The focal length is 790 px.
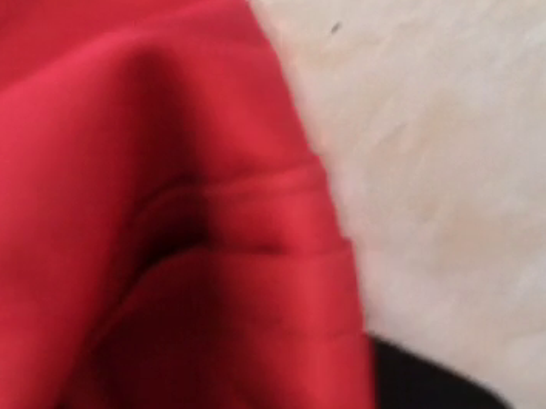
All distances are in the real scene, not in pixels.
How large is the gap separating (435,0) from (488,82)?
4.4 cm

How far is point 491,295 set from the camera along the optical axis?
0.706 feet

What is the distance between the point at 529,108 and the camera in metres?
0.234

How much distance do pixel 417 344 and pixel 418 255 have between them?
0.091ft

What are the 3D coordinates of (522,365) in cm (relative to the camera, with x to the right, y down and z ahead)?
(6.6, 4.2, 20.2)

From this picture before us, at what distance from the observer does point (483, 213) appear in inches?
8.96

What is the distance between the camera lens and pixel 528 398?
0.197m

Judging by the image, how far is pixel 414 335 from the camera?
0.732 feet

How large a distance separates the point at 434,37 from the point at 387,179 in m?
0.055

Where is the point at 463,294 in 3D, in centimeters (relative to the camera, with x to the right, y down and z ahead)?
(5.4, 2.5, 22.0)

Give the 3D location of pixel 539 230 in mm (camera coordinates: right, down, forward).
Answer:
(75, 7, 215)

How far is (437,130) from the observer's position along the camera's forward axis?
0.819 ft

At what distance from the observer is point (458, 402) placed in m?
0.200

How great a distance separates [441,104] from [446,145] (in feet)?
0.053

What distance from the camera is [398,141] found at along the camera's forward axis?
0.841 ft

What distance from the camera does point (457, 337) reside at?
21.5 cm

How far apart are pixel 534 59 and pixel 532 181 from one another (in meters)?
0.043
